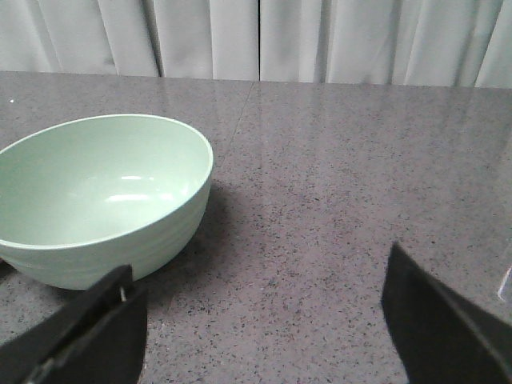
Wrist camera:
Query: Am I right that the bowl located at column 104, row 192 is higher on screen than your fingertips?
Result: Yes.
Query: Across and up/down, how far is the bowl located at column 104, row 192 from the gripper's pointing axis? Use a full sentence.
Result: The alignment correction needed for the bowl located at column 104, row 192 in the gripper's own frame is 0.164 m left and 0.087 m down.
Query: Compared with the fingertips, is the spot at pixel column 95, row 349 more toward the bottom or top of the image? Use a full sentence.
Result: The spot at pixel column 95, row 349 is nearer the bottom of the image than the fingertips.
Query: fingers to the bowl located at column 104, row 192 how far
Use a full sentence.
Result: Measured from the fingertips, the bowl located at column 104, row 192 is 0.347 m away.
